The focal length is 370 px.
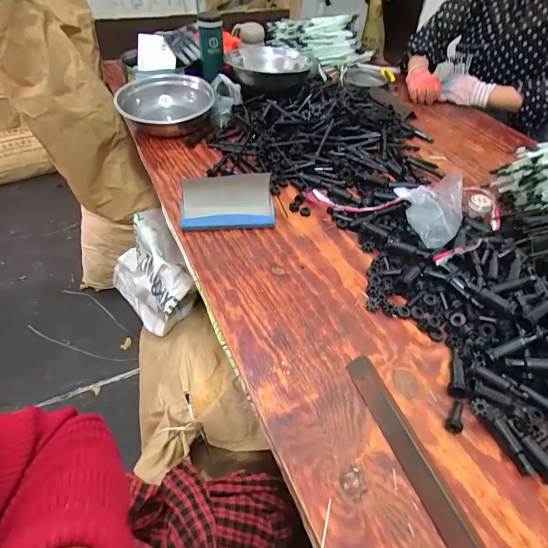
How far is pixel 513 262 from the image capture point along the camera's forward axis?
1.855 ft

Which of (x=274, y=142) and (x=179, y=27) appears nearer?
(x=274, y=142)

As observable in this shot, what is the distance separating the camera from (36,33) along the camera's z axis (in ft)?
2.90

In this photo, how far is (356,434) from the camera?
418mm

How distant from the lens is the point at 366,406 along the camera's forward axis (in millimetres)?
442

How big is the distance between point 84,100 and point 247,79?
497 mm

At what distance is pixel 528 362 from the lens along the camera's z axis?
0.45m

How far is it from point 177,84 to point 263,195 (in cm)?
50.6

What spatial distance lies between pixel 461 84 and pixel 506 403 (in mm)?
923

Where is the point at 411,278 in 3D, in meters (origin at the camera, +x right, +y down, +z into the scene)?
(0.202, 0.007, 0.545)

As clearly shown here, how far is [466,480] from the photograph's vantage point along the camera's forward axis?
1.278ft

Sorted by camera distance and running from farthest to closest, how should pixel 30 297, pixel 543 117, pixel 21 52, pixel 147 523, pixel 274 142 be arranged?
pixel 30 297 → pixel 543 117 → pixel 21 52 → pixel 274 142 → pixel 147 523

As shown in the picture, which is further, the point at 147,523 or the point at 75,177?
the point at 75,177

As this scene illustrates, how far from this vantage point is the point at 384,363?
1.580 ft

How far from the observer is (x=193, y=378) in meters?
0.90

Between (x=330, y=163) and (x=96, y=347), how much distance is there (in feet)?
3.70

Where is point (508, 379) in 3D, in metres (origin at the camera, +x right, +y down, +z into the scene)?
(0.287, 0.129, 0.453)

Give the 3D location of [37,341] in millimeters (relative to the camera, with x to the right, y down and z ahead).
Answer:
(-904, 259, 1416)

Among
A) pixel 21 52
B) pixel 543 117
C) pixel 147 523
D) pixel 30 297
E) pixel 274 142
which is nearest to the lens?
pixel 147 523

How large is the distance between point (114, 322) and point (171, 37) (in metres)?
1.01

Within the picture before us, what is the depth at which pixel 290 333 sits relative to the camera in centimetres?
50.7

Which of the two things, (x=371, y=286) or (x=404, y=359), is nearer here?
(x=404, y=359)

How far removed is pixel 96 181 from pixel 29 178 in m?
1.39
